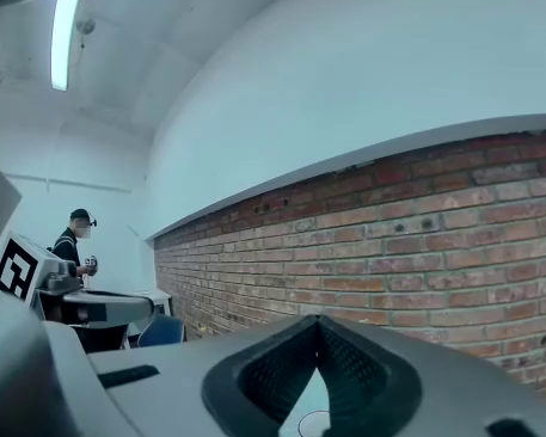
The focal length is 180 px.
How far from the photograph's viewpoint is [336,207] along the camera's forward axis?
0.616 m

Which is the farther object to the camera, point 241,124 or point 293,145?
point 241,124

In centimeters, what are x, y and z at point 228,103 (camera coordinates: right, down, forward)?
(-28.2, -67.3, 99.3)

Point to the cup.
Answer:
(311,430)

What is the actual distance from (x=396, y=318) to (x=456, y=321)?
188mm

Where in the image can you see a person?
(71, 240)

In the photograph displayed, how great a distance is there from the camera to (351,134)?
0.456 m

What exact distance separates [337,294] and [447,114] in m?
0.644

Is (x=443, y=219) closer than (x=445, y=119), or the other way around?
(x=445, y=119)

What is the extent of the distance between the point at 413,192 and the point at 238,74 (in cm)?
119.3

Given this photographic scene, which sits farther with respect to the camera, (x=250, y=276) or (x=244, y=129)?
(x=250, y=276)

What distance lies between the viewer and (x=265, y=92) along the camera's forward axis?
761 millimetres

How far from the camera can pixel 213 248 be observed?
1.193 m

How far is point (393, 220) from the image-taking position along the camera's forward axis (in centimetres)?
46.9

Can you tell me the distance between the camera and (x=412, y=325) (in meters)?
0.381

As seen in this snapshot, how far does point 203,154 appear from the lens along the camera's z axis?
1112mm

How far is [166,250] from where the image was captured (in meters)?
1.985

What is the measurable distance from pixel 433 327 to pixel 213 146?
4.259ft

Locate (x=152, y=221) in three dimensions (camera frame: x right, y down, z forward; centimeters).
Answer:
(-142.4, 1.8, 202.9)
